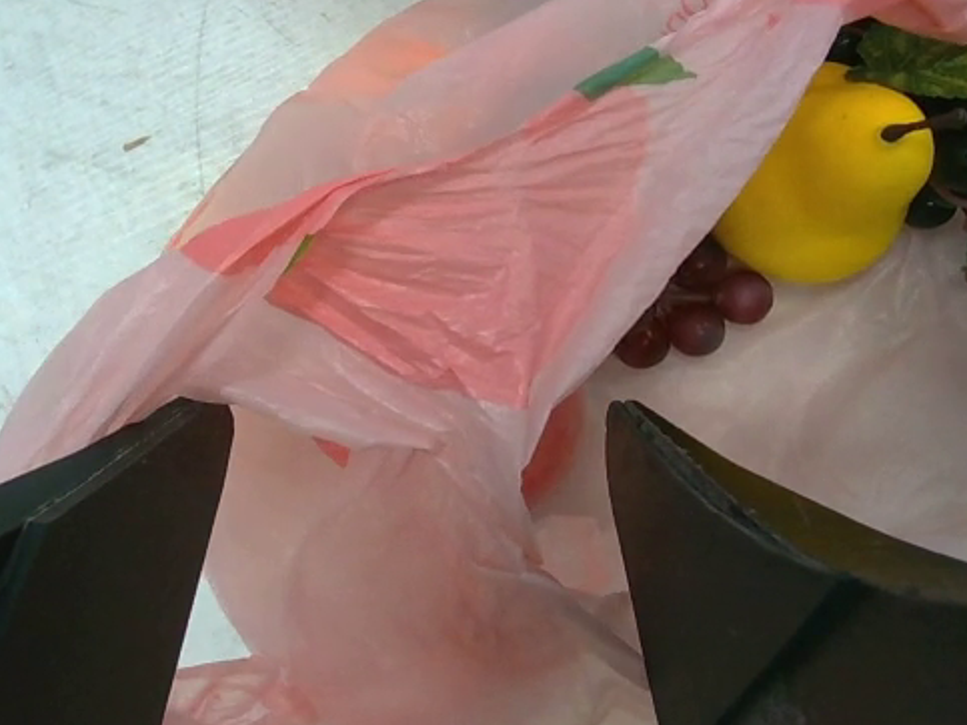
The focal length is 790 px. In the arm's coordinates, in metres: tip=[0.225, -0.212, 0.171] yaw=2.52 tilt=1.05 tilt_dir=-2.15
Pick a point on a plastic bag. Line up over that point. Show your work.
Plastic bag: pixel (419, 265)
Spot straight below the gripper: (424, 418)
Gap right in the image ~ -0.002 m
Gap up in the image ~ 0.033 m
Image right, in the arm's axes = (cos(yaw), sin(yaw)) = (cos(2.52), sin(2.52)) = (-0.813, 0.582)
Image up, in the arm's axes = (-sin(yaw), cos(yaw)) = (-0.582, -0.813)
Move = gap right * image right + gap up * image up = -0.002 * (-0.813, 0.582) + 0.033 * (-0.582, -0.813) = (-0.018, -0.028) m
Goal = tip + move = (0.225, -0.212) + (-0.018, -0.028) = (0.207, -0.240) m
Length of the move = sqrt((-0.018)**2 + (-0.028)**2) = 0.033 m
Lined up before moving (within 0.02 m)? 0.033 >= 0.02, so no
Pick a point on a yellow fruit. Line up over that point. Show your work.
Yellow fruit: pixel (819, 209)
Spot straight below the gripper: (424, 418)
Gap right in the image ~ 0.114 m
Gap up in the image ~ 0.068 m
Image right, in the arm's axes = (cos(yaw), sin(yaw)) = (cos(2.52), sin(2.52)) = (-0.813, 0.582)
Image up, in the arm's axes = (-sin(yaw), cos(yaw)) = (-0.582, -0.813)
Move = gap right * image right + gap up * image up = 0.114 * (-0.813, 0.582) + 0.068 * (-0.582, -0.813) = (-0.132, 0.011) m
Goal = tip + move = (0.225, -0.212) + (-0.132, 0.011) = (0.093, -0.201) m
Length of the move = sqrt((-0.132)**2 + 0.011**2) = 0.132 m
Lined up before moving (within 0.02 m)? 0.132 >= 0.02, so no
